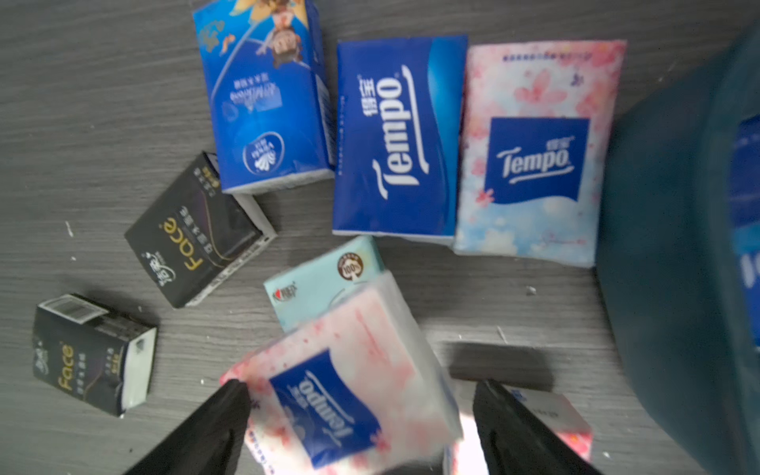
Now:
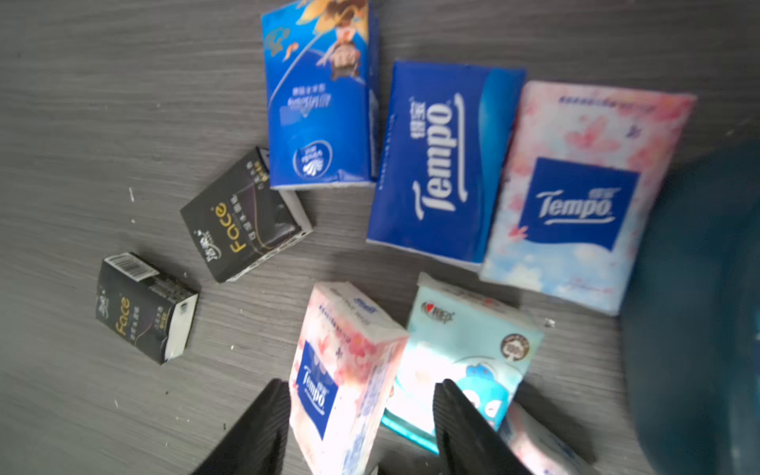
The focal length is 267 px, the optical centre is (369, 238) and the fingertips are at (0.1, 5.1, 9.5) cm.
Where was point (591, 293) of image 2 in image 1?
[565, 246]
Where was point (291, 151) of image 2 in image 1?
[240, 148]
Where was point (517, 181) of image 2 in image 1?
[475, 145]
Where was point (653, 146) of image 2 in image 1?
[597, 91]
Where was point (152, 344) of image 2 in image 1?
[105, 394]
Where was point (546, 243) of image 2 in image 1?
[514, 203]
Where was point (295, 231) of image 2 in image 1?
[255, 236]
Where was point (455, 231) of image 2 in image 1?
[423, 205]
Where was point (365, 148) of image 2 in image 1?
[318, 134]
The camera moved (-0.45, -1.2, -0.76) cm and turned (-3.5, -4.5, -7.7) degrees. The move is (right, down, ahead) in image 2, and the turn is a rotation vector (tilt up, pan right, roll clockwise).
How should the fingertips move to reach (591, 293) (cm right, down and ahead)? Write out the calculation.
Match in image 1: (565, 246)
Lens distortion: small, but non-square pixels can throw off triangulation
Estimated depth ≈ 9.9 cm
Right of the camera ≈ 8.3 cm
Down from the camera ≈ 1.9 cm
From the fingertips = (right, down, depth) - fingertips = (8.3, 1.9, 9.9) - (0.1, 5.1, 9.5) = (8.2, -3.2, 0.4) cm
Between the fingers? no
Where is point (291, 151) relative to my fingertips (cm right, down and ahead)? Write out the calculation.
Match in image 1: (240, 148)
Lens distortion: small
With the camera's turn undone = (240, 148) rotated by (3.5, 4.5, 7.7) degrees = (276, 118)
Shift in y = 118 - 151 = -33 px
Pixels from centre = 118 - 238 = -120 px
Depth = (focal length × move down - pixels from centre × move ahead) / shift = (267 × (-1.2) - (-120) × (-0.76)) / (-33) = (-320.4 - 91.2) / (-33) = -411.6 / (-33) = 12.5 cm
Right of the camera ≈ -3.6 cm
Down from the camera ≈ -3.8 cm
From the fingertips = (right, down, depth) - fingertips = (-3.6, -3.8, 12.5) - (0.1, 5.1, 9.5) = (-3.7, -8.9, 3.0) cm
Between the fingers? no
